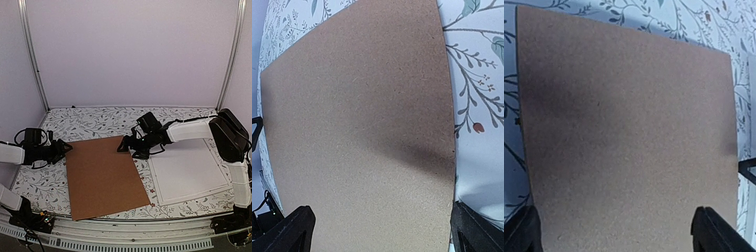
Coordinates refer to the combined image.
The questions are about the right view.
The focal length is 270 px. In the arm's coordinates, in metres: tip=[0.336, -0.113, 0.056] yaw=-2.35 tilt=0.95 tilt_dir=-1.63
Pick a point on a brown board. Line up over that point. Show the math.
Brown board: at (627, 123)
Spot straight below the gripper: (557, 198)
Offset right in the picture ≈ 0.055 m
Offset up in the picture ≈ 0.037 m
Picture right, in the arm's axes = (cos(yaw), sin(yaw)) = (cos(-2.35), sin(-2.35)) = (-0.703, -0.711)
Picture up, in the arm's axes = (-sin(yaw), cos(yaw)) = (0.711, -0.703)
Move = offset right × picture right + offset up × picture up = 0.055 × (-0.703, -0.711) + 0.037 × (0.711, -0.703) = (-0.012, -0.065) m
Target = tip + move = (0.336, -0.113) + (-0.012, -0.065) = (0.324, -0.178) m
Distance to move = √((-0.012)² + (-0.065)²) = 0.066 m
Lined up before the move (within 0.02 m)? 0.066 ≥ 0.02, so no
